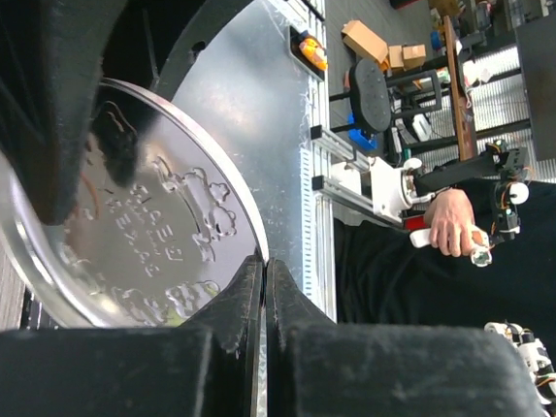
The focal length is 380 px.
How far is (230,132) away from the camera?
0.616m

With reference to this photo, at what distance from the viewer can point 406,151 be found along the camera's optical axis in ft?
13.061

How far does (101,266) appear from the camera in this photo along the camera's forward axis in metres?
0.172

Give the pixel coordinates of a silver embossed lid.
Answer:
[141,229]

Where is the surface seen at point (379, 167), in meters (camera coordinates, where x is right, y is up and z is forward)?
(0.270, 0.109, 1.025)

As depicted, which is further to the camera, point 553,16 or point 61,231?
point 553,16

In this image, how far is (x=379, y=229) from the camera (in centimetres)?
106.4

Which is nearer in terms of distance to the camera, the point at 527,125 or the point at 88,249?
the point at 88,249

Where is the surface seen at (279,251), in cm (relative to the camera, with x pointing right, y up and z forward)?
(0.3, -7.6, 66.7)

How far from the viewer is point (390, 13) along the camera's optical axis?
454.5 cm

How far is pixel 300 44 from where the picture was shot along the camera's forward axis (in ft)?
2.706

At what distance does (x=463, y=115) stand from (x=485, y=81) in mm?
502

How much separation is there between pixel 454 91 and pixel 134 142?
9.760 ft

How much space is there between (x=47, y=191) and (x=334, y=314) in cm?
73.9

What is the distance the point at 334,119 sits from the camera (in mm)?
2710

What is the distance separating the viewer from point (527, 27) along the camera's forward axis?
3314 mm

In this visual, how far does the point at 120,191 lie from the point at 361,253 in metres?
0.913

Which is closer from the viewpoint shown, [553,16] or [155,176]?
[155,176]
